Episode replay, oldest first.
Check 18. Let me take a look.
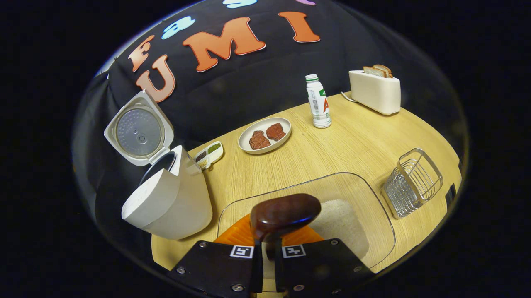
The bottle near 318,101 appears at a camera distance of 34.7 cm.
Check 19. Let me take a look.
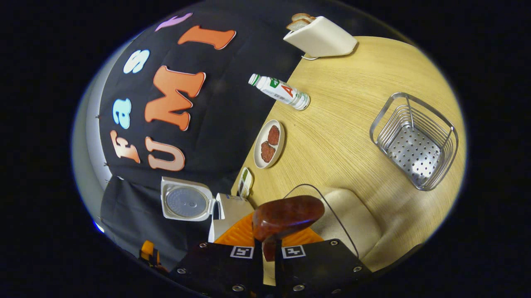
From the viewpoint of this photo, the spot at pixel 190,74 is 46.7 cm away.
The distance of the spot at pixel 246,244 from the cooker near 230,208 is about 34.6 cm.
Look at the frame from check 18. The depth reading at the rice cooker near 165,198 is 17.0 cm.
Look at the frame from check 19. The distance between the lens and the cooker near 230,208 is 37.8 cm.
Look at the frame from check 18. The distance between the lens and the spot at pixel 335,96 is 58.3 cm.
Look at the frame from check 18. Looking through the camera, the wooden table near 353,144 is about 31.2 cm away.
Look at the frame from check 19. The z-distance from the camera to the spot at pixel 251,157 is 72.4 cm.
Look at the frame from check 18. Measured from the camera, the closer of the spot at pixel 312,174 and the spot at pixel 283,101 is the spot at pixel 312,174.
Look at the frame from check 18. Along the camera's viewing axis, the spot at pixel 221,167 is 47.3 cm out.
